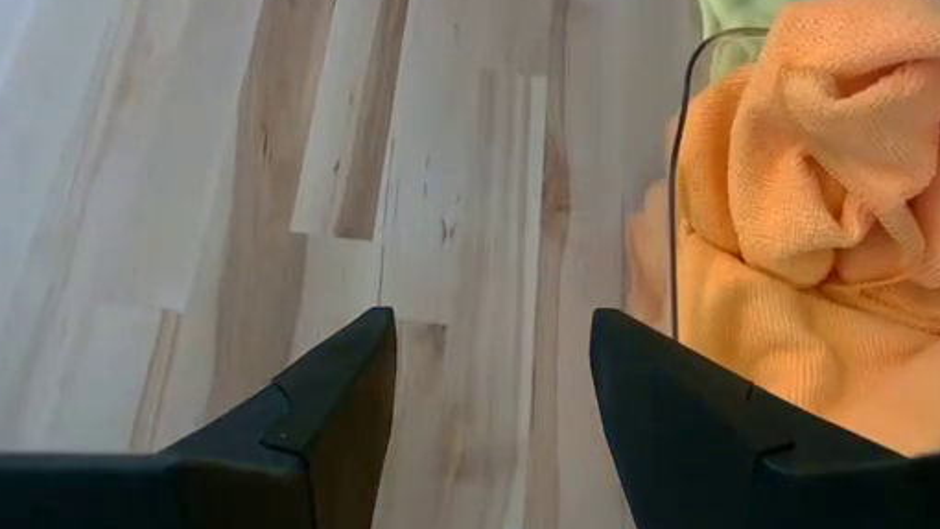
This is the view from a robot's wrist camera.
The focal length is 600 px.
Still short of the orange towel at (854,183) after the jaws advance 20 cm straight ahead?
No
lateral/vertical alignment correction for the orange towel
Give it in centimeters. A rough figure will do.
right 13, up 0
